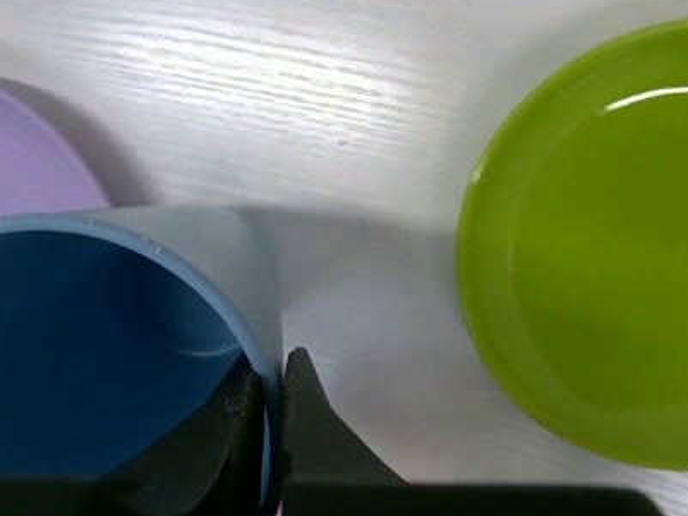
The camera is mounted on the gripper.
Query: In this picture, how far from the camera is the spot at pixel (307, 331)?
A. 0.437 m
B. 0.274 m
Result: B
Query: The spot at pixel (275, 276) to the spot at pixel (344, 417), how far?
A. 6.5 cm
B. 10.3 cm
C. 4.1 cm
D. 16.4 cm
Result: A
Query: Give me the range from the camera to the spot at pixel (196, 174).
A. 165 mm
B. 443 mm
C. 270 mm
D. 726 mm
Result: C
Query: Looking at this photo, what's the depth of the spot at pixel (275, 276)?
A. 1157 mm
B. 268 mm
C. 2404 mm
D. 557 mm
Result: B
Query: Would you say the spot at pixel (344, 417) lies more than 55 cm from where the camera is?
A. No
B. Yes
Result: A
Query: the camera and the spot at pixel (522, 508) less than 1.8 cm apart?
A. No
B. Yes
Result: A
